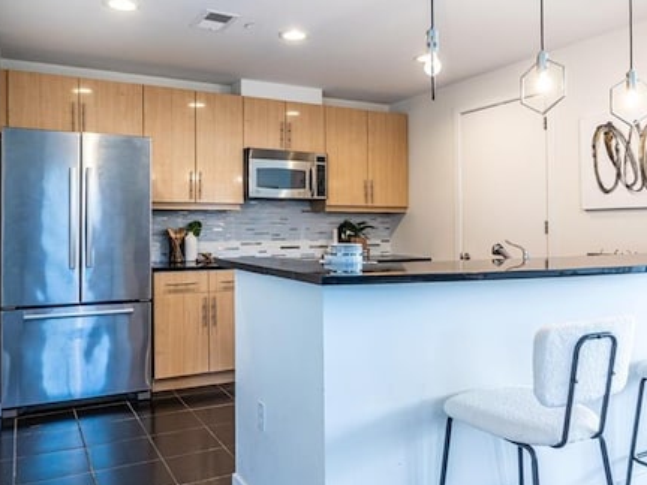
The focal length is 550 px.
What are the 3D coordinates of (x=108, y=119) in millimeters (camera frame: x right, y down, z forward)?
(-1573, -904, 3937)

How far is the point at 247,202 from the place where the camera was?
4.85 m

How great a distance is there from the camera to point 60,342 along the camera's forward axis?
11.5 ft

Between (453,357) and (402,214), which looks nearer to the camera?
(453,357)

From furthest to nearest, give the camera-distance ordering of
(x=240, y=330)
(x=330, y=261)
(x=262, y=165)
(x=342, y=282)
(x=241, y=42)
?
1. (x=262, y=165)
2. (x=241, y=42)
3. (x=240, y=330)
4. (x=330, y=261)
5. (x=342, y=282)

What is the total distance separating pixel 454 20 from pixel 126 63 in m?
2.38

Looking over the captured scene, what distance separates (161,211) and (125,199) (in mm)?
822

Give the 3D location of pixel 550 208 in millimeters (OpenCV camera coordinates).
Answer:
(1628, -244, 4007)

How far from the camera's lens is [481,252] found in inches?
182

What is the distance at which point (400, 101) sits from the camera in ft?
17.7

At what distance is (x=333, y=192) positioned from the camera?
494 centimetres

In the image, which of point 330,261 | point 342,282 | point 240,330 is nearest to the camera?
point 342,282

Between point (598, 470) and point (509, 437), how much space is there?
3.13 feet

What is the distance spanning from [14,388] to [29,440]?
49cm

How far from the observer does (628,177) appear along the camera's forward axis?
3507 millimetres

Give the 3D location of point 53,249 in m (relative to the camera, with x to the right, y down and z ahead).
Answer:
(-1.74, 0.04, 3.46)

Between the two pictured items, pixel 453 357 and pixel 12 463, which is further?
pixel 12 463

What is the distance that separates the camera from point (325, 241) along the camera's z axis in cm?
529

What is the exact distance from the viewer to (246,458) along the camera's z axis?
2.34 meters

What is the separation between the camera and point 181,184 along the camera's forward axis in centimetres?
424

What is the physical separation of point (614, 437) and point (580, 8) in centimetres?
233

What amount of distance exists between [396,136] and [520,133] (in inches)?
52.8

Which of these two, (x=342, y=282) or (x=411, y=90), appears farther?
(x=411, y=90)
